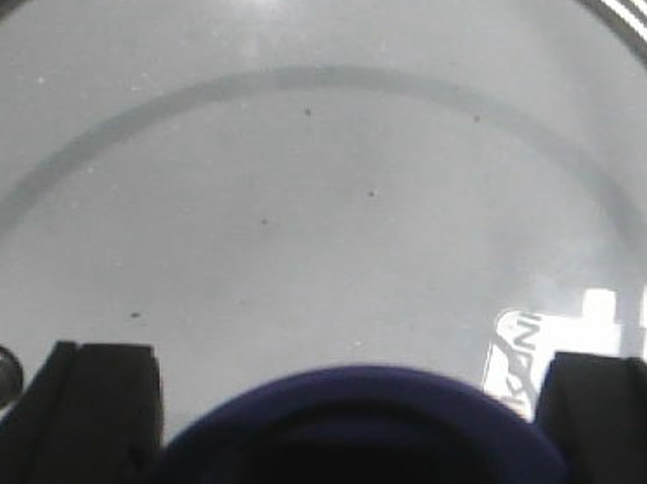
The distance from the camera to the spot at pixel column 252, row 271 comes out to 17.9 cm.
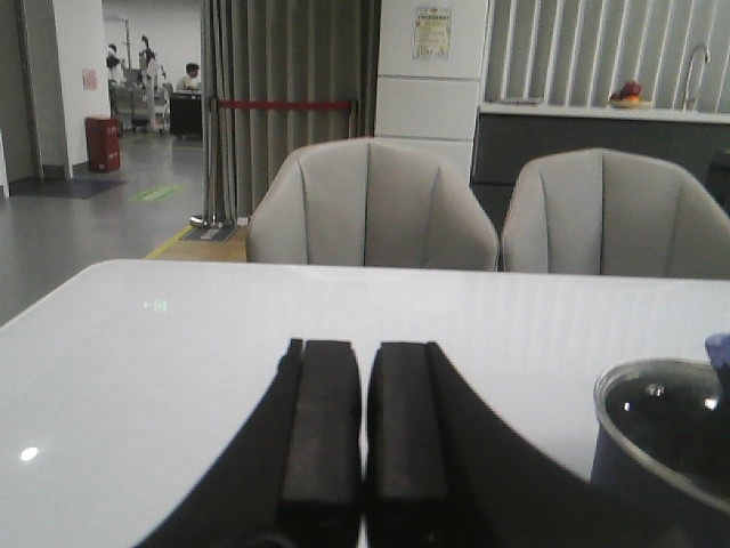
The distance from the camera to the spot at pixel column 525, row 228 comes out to 110.1 cm.
